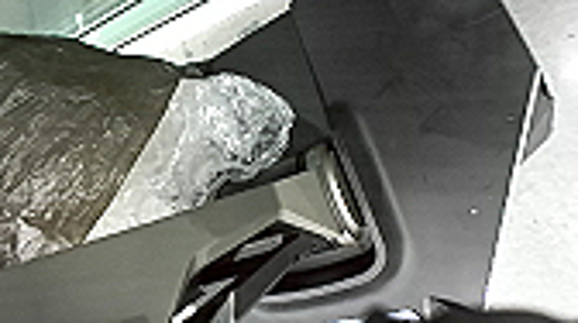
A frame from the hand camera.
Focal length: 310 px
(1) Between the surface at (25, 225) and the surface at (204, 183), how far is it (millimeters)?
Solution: approx 131 millimeters
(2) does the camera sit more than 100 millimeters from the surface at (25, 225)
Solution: yes
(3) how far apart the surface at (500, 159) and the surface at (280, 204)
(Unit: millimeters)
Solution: ~258 millimeters
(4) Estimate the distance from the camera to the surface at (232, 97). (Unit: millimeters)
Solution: Depth: 318 millimeters.
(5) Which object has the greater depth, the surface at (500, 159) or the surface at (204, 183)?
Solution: the surface at (500, 159)
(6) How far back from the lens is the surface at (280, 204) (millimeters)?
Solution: I'd say 233 millimeters.
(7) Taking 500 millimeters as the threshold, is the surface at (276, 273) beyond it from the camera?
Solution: no
